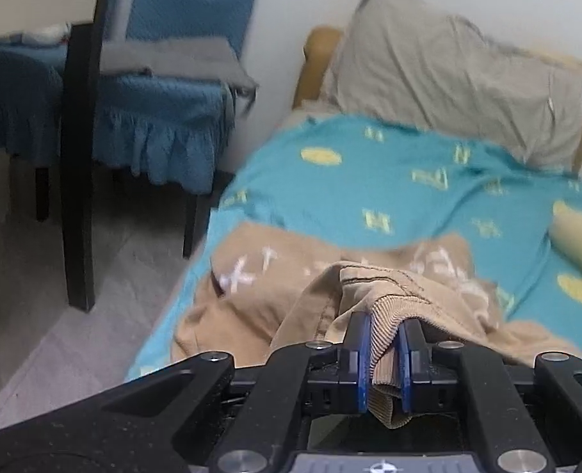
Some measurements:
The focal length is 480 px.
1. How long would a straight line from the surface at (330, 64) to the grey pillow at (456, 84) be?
318 millimeters
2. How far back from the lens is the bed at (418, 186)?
762 millimeters
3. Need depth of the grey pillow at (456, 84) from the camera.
1041 millimeters
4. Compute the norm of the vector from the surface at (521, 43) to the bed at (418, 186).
751 millimeters
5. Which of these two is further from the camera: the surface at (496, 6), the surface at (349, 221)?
the surface at (496, 6)
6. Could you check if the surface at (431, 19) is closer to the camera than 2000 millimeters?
yes
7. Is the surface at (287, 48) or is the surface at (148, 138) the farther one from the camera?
the surface at (287, 48)
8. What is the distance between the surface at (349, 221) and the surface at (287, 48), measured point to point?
846 millimeters
